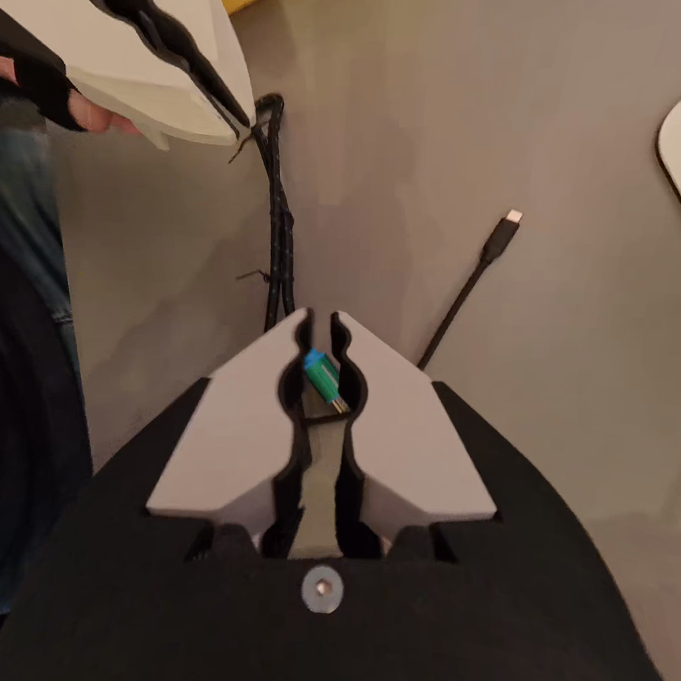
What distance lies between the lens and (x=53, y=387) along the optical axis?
0.285 meters

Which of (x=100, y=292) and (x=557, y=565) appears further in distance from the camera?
(x=100, y=292)

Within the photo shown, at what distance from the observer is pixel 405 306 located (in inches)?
8.83

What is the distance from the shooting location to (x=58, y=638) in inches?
1.76

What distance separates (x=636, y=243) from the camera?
0.203 meters

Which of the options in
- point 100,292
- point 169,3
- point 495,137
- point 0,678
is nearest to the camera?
point 0,678

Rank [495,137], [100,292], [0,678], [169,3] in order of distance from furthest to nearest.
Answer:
[100,292] → [495,137] → [169,3] → [0,678]

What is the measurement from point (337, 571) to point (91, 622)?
3.3 cm

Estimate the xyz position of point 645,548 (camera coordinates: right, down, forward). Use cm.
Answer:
(15.4, 10.6, 18.6)

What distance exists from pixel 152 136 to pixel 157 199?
138 mm

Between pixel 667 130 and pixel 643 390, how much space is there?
14.2cm

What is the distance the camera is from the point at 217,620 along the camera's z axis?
1.76 inches

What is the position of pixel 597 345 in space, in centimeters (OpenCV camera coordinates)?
(13.9, 0.3, 20.1)

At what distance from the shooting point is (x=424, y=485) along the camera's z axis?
0.069 meters

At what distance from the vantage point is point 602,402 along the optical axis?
197 mm

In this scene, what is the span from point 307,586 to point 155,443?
4.4cm

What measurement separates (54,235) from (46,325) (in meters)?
0.090

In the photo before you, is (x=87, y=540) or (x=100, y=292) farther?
(x=100, y=292)

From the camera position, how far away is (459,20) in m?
0.239

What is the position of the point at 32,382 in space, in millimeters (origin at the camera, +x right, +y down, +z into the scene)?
(-257, 35, 276)

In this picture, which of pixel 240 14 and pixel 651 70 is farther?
pixel 240 14

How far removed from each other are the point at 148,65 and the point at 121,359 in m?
0.208

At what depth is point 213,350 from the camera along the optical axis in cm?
24.7
